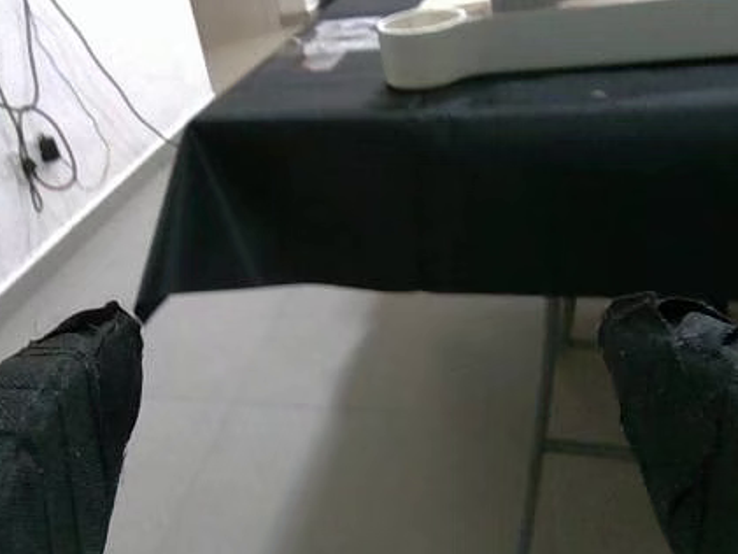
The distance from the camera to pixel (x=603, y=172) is 32.8cm.
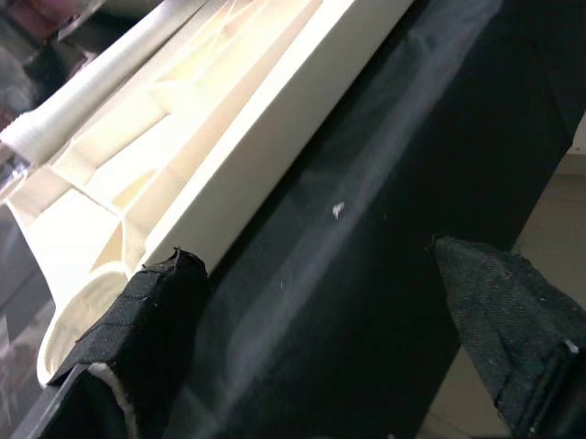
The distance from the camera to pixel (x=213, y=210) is 17.1cm.
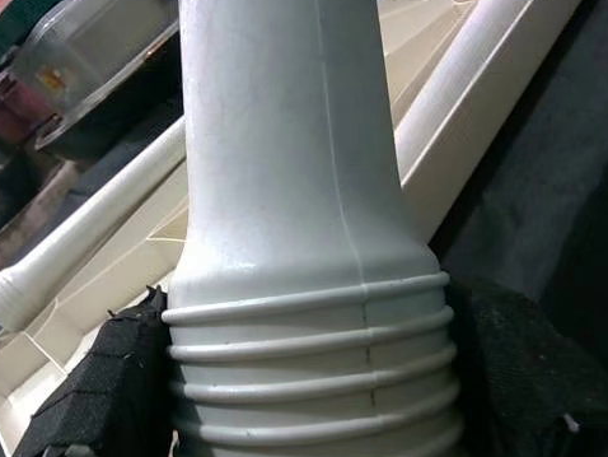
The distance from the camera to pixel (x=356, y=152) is 8.4cm.
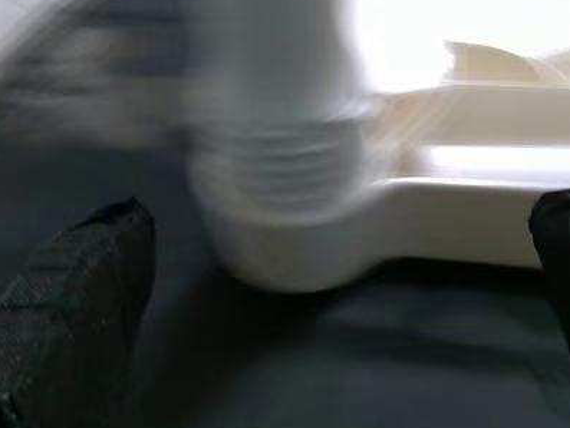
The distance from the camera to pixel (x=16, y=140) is 23.6cm.
